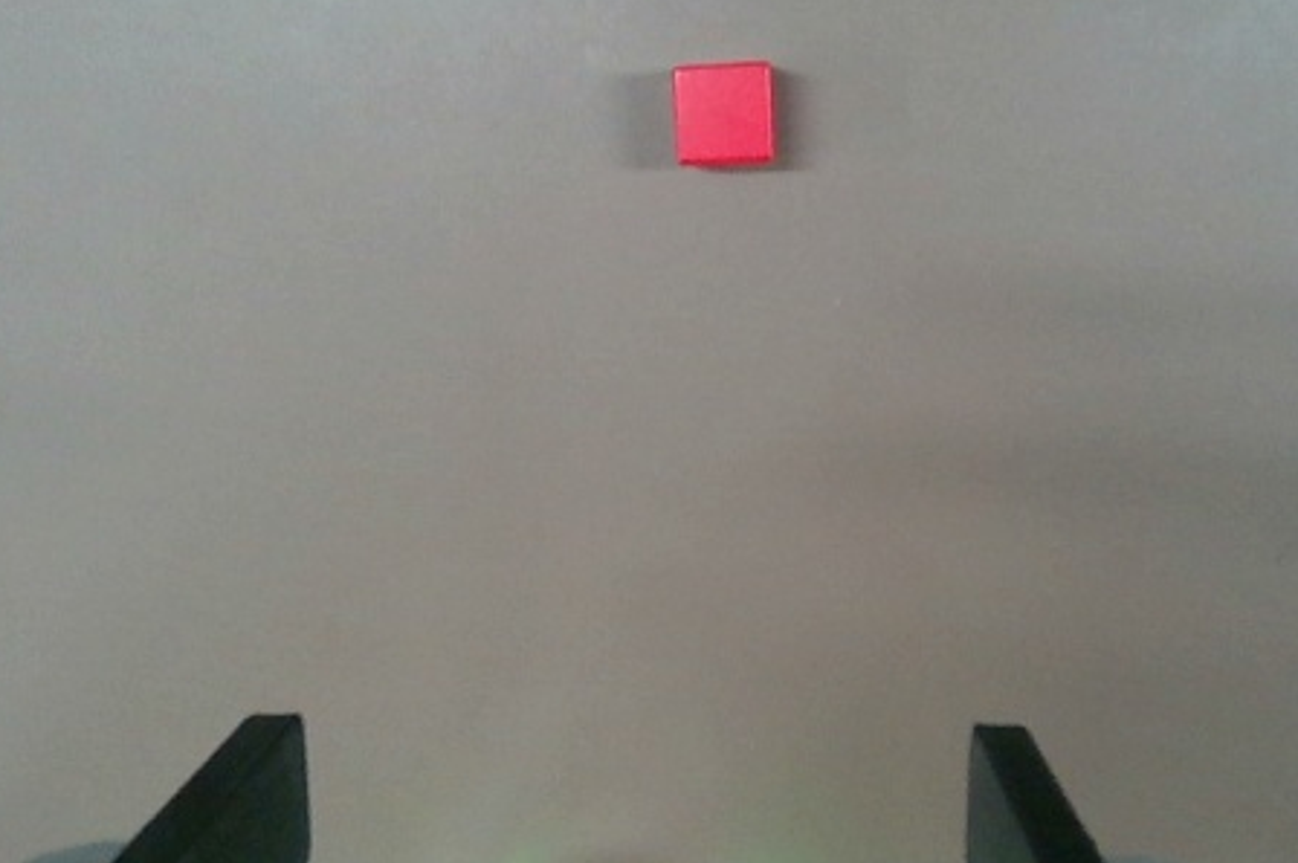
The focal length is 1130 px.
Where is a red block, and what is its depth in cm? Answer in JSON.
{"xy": [722, 97], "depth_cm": 56.5}
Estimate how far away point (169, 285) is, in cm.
64.9
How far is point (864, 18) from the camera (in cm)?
60.3
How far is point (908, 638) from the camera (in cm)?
68.2
